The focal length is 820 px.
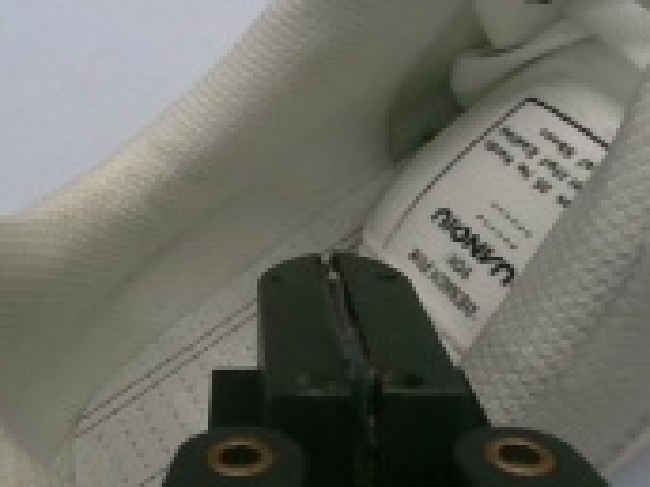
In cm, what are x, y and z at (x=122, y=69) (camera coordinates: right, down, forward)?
(-6.6, -5.6, 26.5)

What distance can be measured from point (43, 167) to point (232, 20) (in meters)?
0.08

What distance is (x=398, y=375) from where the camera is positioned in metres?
0.08

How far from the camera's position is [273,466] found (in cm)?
7.0

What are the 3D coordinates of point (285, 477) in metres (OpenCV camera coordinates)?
(-0.003, 0.020, 0.068)

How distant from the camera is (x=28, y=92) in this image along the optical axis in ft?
0.87

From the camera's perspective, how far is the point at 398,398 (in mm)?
77

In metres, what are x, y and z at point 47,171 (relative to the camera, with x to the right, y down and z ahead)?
(-0.084, -0.022, 0.244)

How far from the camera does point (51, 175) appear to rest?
242 millimetres

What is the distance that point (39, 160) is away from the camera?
9.72 inches

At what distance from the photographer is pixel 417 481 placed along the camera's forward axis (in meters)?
0.08

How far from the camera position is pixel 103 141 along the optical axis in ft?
0.81

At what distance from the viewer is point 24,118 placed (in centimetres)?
25.9
